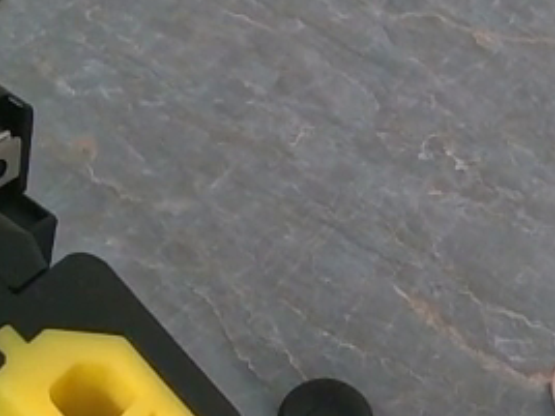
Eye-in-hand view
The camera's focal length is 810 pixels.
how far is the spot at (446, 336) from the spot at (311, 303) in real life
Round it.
My estimate is 0.08 meters.
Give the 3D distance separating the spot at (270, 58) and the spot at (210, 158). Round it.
My estimate is 0.11 meters.
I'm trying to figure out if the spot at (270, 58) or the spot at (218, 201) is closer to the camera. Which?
It's the spot at (218, 201).
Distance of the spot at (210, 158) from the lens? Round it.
The spot at (210, 158) sits about 0.53 meters away.
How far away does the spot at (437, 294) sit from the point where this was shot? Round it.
Its depth is about 0.47 meters.
